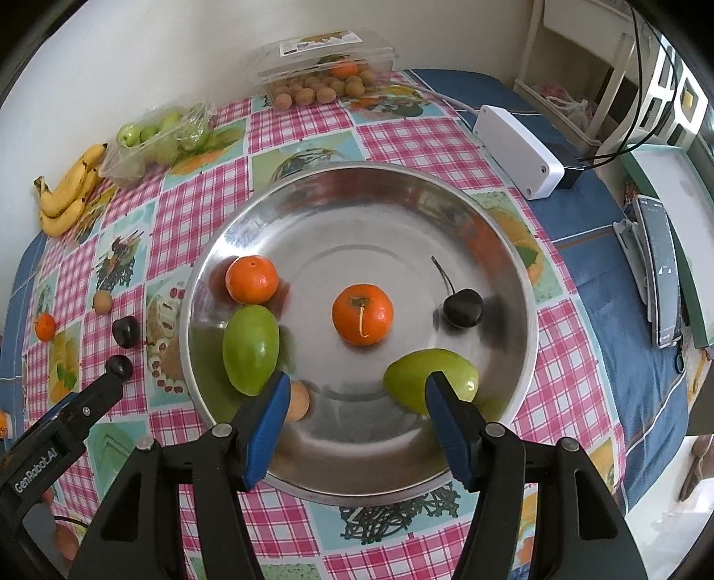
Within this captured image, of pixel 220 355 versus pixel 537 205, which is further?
pixel 537 205

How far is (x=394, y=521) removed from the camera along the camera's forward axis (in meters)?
0.13

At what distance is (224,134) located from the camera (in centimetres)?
28.2

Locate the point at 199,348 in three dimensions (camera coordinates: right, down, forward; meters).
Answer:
(-0.101, 0.027, 0.156)

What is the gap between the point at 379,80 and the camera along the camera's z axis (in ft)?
0.90

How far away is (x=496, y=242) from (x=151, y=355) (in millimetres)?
282

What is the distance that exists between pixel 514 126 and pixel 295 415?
312 mm

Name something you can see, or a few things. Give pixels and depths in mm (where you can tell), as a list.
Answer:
- metal bowl [357,200]: 207 mm
- small brown fruit [298,399]: 149 mm
- white box [518,151]: 199 mm
- phone [663,276]
- stemmed cherry [463,307]: 162 mm

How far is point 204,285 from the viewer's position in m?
0.17

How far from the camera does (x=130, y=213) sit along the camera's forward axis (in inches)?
9.55

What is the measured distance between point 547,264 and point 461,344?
0.11m

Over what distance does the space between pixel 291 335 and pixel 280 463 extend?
0.09m

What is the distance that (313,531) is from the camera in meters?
0.13

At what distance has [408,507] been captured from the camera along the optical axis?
0.14 m

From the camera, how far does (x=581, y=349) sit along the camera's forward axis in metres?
0.16

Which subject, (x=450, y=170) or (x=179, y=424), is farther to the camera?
(x=450, y=170)

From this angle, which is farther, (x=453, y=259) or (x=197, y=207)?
(x=197, y=207)

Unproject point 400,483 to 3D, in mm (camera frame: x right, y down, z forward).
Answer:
(24, 93, 121)
